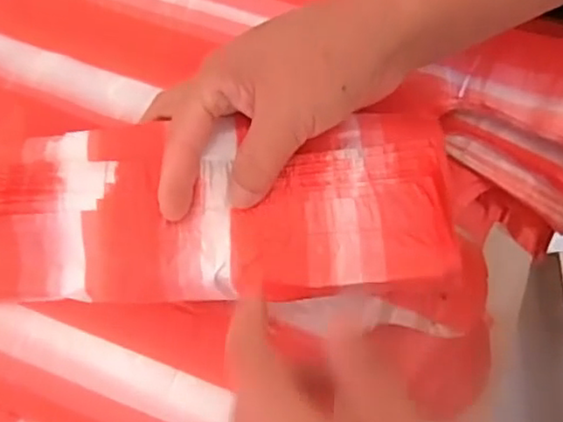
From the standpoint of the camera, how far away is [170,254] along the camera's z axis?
1.061ft

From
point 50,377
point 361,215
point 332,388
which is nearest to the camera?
point 332,388

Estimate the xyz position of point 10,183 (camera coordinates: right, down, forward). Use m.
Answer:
(-0.144, -0.015, 0.328)

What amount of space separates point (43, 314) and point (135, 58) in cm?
16.4

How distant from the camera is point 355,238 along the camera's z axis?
308mm

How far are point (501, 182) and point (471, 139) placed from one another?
31 mm

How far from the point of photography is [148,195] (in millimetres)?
322

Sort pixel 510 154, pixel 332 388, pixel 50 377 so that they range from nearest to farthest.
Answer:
pixel 332 388 < pixel 50 377 < pixel 510 154

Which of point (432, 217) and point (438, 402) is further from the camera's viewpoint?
point (438, 402)

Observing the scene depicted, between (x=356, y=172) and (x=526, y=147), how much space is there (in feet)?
0.404

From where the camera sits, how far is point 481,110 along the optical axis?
0.377m

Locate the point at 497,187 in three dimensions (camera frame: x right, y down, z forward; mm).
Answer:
(128, -14, 385)

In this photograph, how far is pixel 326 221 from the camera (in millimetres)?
310

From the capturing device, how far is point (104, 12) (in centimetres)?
39.8

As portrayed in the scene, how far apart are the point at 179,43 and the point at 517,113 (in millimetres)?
204

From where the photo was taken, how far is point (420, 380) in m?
0.354

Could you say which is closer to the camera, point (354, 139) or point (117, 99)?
point (354, 139)

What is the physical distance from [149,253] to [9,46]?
175 mm

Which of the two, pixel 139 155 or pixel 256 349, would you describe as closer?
pixel 256 349

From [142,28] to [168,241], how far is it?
153mm

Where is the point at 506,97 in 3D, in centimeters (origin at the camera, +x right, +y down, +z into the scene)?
(12.9, -6.5, 37.2)

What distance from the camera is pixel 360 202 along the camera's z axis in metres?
0.307

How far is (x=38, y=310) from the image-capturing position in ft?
1.142
